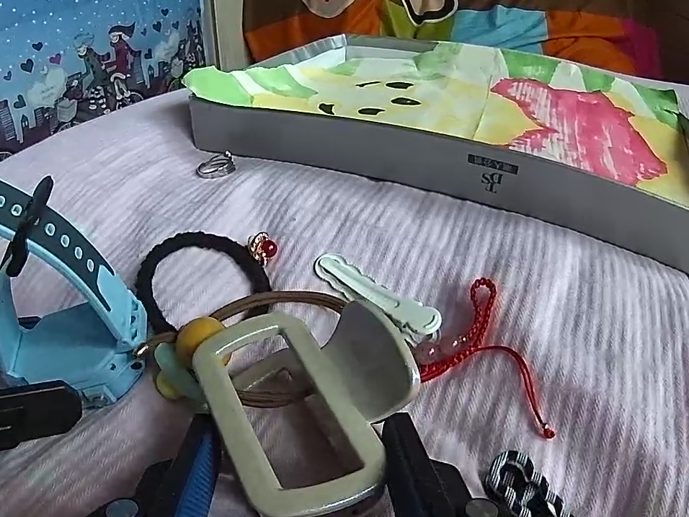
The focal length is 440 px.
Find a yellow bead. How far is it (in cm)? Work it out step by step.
Pixel: (190, 336)
Edge pixels: (176, 356), (212, 318)
Size in the image = sqrt((212 - 176)^2 + (356 - 318)^2) = 52 px
True size ≈ 1.6 cm
Depth = focal length * true size / size in the image = 440 * 1.6 / 52 = 13.5 cm
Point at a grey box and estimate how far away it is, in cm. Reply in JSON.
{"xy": [651, 225], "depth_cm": 14.6}
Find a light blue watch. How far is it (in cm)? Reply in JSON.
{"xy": [82, 345], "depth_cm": 13.3}
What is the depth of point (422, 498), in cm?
7.9
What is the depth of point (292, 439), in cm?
11.7
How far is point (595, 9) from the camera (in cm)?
83.3
